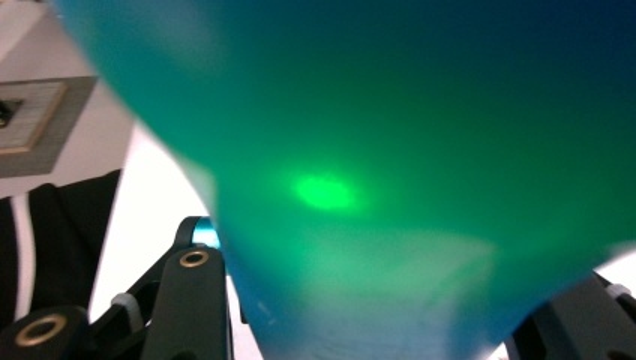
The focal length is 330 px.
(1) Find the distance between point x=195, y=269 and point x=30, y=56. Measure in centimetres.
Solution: About 228.6cm.
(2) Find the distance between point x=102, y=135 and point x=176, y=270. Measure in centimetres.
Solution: About 150.7cm.
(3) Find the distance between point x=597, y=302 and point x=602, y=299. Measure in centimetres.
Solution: About 0.2cm.
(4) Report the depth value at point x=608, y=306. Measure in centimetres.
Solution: About 6.2cm.
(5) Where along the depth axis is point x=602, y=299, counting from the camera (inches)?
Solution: About 2.5in.
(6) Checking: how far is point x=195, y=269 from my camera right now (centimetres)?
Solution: About 7.1cm.
